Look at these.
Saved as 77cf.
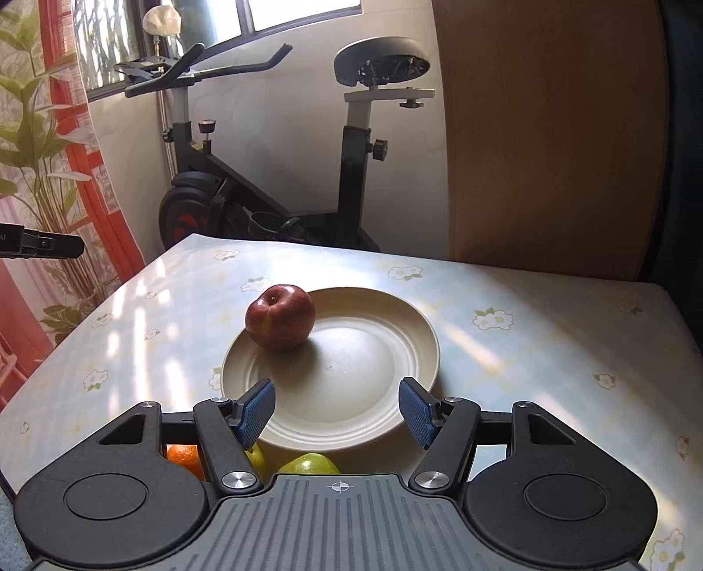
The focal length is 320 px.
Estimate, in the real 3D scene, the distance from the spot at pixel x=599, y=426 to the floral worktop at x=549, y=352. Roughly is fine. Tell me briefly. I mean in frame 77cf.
Looks like 9 centimetres.
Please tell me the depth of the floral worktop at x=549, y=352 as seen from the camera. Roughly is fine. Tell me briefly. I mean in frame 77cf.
Roughly 27 centimetres from the viewpoint.
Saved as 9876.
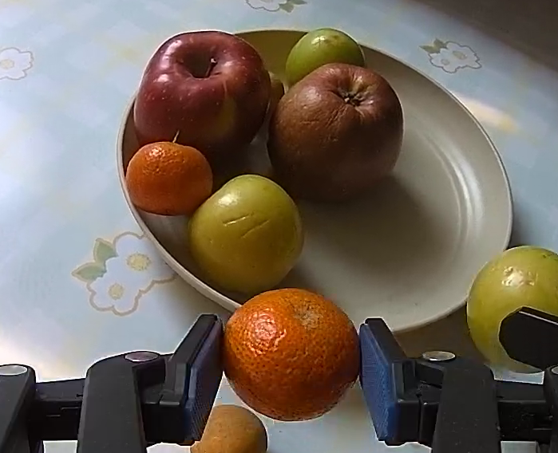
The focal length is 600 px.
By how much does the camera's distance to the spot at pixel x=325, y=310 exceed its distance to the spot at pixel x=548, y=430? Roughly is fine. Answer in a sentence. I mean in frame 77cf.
I'd say 28 centimetres.
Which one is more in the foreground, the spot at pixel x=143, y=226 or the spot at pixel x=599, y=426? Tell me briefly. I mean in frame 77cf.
the spot at pixel x=599, y=426
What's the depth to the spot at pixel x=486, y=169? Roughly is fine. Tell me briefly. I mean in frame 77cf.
Around 35 centimetres.
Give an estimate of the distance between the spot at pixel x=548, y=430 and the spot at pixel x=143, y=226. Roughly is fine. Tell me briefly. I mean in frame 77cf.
roughly 143 centimetres
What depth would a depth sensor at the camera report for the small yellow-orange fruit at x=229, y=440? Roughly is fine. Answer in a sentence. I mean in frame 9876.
The depth is 20 centimetres.
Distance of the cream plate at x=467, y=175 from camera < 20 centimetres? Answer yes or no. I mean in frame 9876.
No.
